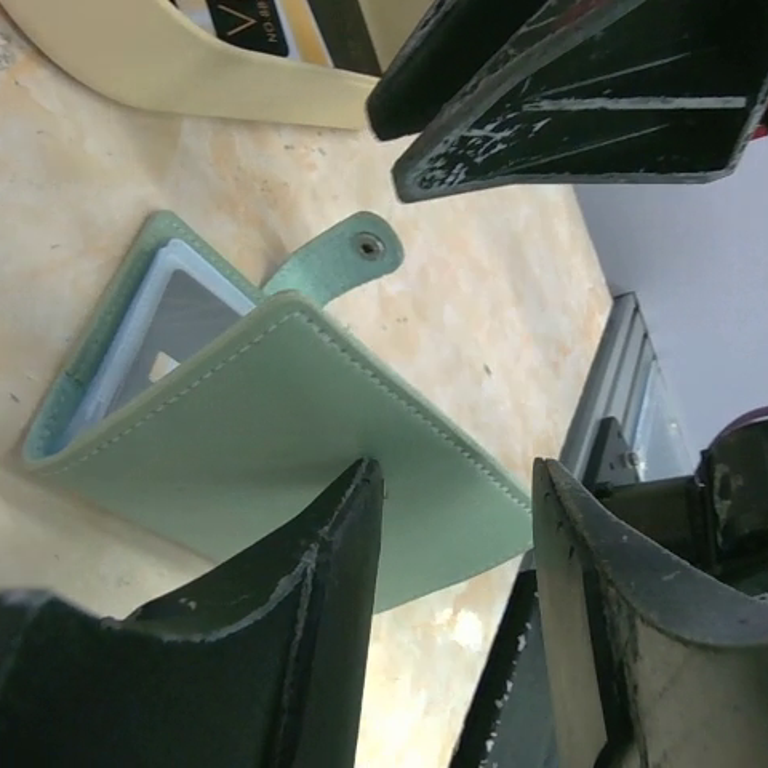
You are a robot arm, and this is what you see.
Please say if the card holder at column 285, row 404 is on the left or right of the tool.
left
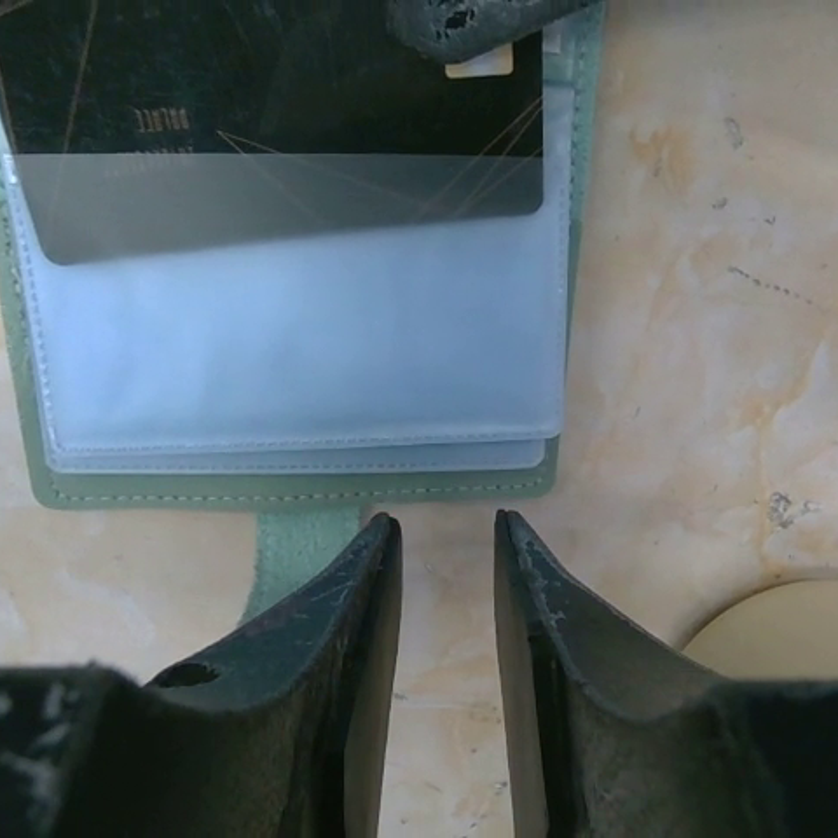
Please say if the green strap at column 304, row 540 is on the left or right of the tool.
left
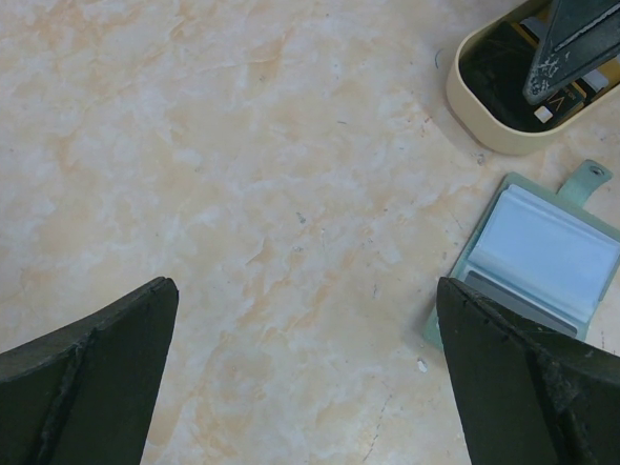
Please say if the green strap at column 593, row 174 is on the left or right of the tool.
right
